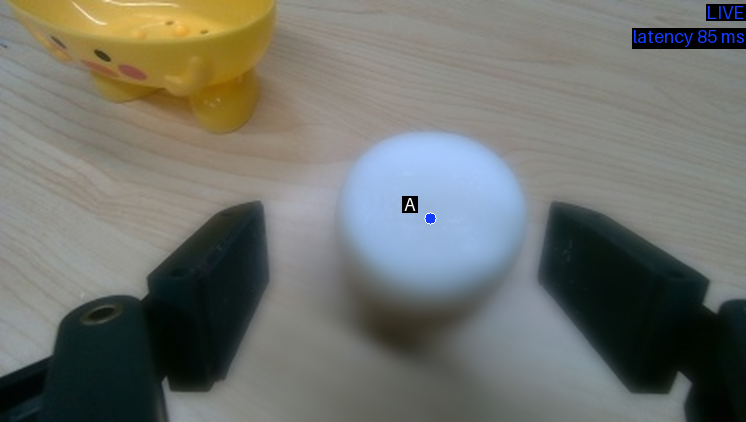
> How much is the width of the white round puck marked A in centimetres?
6.0 cm.
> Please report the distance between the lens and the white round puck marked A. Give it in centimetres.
12.1 cm.
